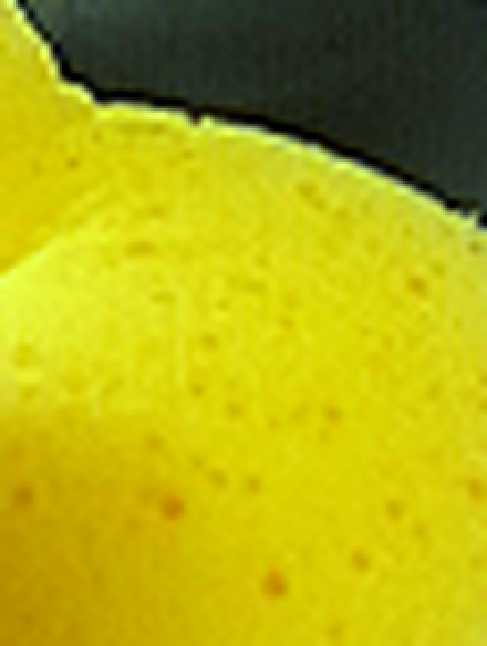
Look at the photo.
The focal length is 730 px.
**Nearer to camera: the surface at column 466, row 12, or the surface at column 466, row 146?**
Looking at the surface at column 466, row 12 and the surface at column 466, row 146, what sits nearer the lens is the surface at column 466, row 146.

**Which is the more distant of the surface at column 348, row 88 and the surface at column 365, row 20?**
Between the surface at column 365, row 20 and the surface at column 348, row 88, the one that lies farther from the camera is the surface at column 365, row 20.

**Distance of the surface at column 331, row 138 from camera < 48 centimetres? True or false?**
True

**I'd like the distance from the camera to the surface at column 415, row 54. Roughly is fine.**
The camera sees the surface at column 415, row 54 at a depth of 35 centimetres.

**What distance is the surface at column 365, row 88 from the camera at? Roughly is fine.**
The surface at column 365, row 88 sits 34 centimetres from the camera.

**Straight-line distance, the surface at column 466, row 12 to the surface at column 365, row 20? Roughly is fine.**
The segment joining the surface at column 466, row 12 and the surface at column 365, row 20 has a length of 6 centimetres.

